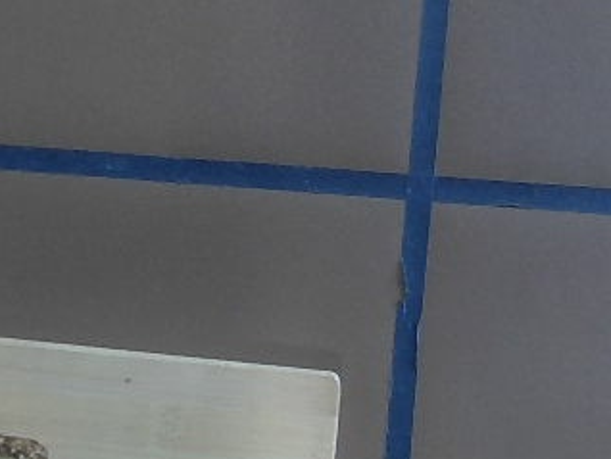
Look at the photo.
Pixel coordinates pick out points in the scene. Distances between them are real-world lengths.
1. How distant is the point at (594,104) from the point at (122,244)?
about 19.6 centimeters
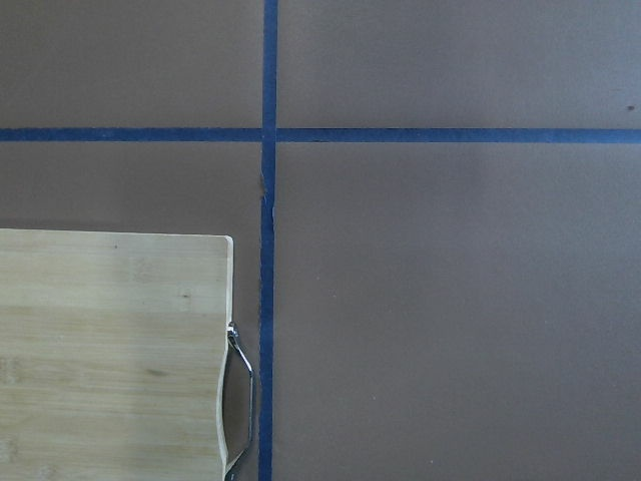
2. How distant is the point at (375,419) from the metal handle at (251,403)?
about 9.2 centimeters
